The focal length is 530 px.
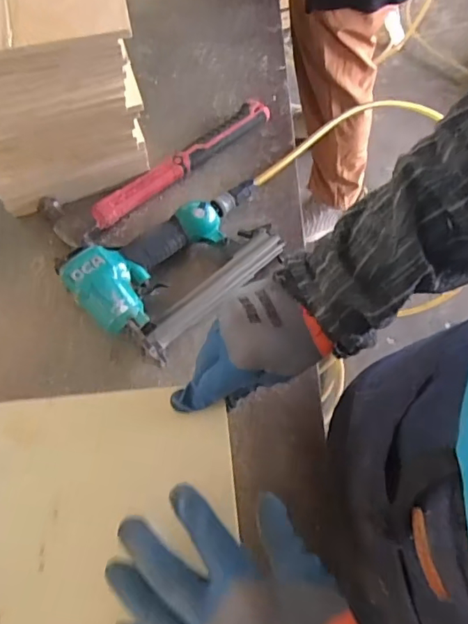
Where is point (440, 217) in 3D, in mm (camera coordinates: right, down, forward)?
(149, -69, 387)

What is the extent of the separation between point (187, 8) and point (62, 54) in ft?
1.458

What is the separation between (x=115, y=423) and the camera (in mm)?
450

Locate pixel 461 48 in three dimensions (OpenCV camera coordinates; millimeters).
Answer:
(814, -947, 1907)

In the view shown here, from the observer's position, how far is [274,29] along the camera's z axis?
0.802 m

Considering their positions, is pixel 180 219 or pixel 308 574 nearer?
pixel 308 574

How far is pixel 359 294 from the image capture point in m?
0.395

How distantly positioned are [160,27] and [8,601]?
78.7 cm

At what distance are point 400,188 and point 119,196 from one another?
1.269ft

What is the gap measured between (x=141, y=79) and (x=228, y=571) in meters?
0.674

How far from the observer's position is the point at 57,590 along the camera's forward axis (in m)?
0.405

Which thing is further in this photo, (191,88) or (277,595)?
(191,88)

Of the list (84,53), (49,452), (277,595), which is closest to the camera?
(277,595)

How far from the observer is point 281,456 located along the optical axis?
572 millimetres

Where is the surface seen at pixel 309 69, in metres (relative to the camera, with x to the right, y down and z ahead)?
(0.165, -0.532, 1.154)

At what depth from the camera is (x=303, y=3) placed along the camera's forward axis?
0.990 meters

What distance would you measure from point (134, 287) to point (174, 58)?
40.2 centimetres

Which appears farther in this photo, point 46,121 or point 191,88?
point 191,88

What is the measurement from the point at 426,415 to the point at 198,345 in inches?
10.35

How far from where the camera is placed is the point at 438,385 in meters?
0.458

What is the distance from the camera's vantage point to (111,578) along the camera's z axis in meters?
0.369

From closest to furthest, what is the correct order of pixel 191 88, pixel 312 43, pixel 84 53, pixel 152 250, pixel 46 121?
pixel 84 53 < pixel 46 121 < pixel 152 250 < pixel 191 88 < pixel 312 43

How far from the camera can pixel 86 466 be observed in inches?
17.26
